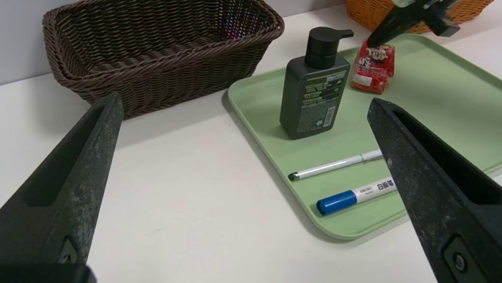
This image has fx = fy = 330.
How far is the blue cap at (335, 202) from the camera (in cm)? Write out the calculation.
Real size: about 4.1 cm
Edges: (317, 209), (355, 196)
Size in the image = sqrt((355 - 317)^2 + (209 - 196)^2) = 40 px
Depth = focal length * real size / size in the image = 330 * 4.1 / 40 = 33.8 cm
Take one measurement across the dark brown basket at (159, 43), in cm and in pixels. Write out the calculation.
Real size: about 28.9 cm
Edges: (51, 69), (283, 23)
Size in the image = sqrt((283 - 51)^2 + (69 - 23)^2) = 237 px
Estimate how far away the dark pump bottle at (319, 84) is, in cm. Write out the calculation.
Real size: about 6.8 cm
Edges: (285, 80), (344, 87)
Size in the image = sqrt((344 - 285)^2 + (87 - 80)^2) = 59 px
Depth = focal length * real size / size in the image = 330 * 6.8 / 59 = 38.0 cm
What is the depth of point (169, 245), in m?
0.322
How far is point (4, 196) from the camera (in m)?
0.368
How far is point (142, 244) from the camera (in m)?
0.323
